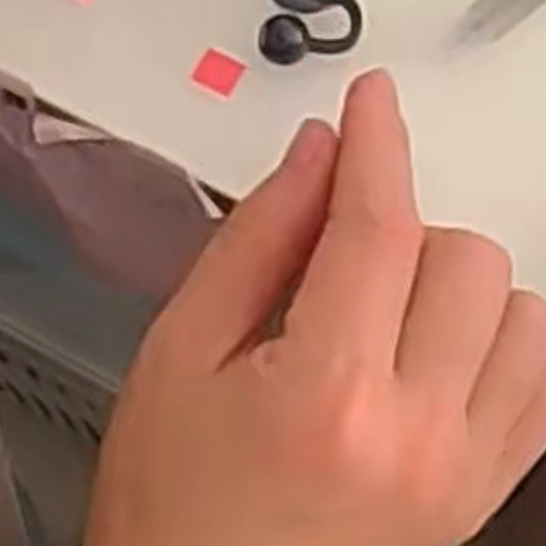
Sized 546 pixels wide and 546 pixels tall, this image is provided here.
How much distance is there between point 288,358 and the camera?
27.7cm

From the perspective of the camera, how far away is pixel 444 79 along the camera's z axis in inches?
13.77

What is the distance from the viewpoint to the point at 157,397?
0.300 m

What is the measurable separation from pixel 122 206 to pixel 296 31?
0.071m

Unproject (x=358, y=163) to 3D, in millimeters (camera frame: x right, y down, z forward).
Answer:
(18, -24, 300)

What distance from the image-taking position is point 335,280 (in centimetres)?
28.4

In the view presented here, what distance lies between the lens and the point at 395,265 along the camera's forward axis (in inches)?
11.15

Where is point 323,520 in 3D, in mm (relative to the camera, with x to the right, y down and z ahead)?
(10, 48, 279)

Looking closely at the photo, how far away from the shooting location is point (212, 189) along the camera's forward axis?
1.152 feet

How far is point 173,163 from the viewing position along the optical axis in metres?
0.352

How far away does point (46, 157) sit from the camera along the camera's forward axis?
0.377 meters

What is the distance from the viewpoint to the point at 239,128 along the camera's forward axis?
1.156ft

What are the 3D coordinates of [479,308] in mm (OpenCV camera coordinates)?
(43, 8, 290)

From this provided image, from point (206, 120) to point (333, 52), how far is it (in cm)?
3.7
